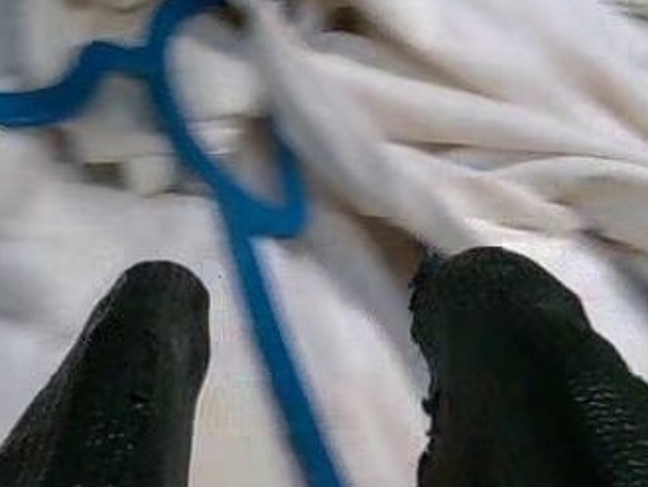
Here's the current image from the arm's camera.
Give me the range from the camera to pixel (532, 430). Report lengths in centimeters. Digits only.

7.4

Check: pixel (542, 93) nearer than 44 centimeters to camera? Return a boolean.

True

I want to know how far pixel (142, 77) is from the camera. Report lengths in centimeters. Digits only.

18.7

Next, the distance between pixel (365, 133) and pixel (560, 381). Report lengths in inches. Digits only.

5.1

